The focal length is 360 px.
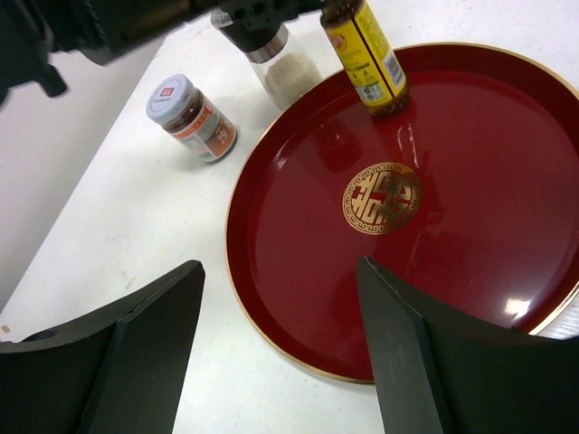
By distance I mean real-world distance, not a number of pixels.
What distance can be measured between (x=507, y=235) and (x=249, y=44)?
0.911 feet

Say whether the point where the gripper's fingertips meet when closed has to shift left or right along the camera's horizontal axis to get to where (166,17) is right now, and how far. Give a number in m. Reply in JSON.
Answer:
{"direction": "left", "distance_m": 0.055}

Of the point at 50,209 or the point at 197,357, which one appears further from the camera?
the point at 50,209

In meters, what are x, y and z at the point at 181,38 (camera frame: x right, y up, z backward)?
(-0.213, 0.352, -0.684)

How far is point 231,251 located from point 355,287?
4.92 inches

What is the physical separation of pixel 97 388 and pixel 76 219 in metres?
0.60

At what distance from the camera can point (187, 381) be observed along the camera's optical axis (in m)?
0.33

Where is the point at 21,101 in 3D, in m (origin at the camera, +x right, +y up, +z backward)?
(-0.462, 0.203, -0.601)

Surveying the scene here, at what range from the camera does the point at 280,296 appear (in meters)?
0.31

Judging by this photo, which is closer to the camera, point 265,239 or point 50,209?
point 265,239

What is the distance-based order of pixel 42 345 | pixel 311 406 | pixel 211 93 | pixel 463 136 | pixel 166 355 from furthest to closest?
1. pixel 211 93
2. pixel 463 136
3. pixel 311 406
4. pixel 166 355
5. pixel 42 345

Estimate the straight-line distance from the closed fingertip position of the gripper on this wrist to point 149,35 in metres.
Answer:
0.13

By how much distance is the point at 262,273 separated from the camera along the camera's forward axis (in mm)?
335

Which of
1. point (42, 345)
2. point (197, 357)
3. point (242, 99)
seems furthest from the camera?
point (242, 99)

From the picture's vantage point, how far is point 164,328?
0.338ft

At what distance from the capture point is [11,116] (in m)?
0.59

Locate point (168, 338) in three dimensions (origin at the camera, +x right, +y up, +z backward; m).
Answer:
(-0.037, -0.036, -0.106)

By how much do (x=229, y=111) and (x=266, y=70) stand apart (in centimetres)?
13.3

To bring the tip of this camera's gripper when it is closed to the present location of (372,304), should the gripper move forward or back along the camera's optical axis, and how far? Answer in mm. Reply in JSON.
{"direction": "back", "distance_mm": 29}

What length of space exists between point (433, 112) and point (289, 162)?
149 mm

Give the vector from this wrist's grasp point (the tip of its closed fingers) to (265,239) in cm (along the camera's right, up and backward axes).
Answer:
(-2.0, 0.1, -20.3)

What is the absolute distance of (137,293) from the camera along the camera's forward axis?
103 millimetres

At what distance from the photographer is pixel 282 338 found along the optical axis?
0.29 meters

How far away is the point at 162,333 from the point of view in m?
0.10

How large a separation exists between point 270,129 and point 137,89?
1.413ft

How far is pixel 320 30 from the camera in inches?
18.28

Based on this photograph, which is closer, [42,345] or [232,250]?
[42,345]
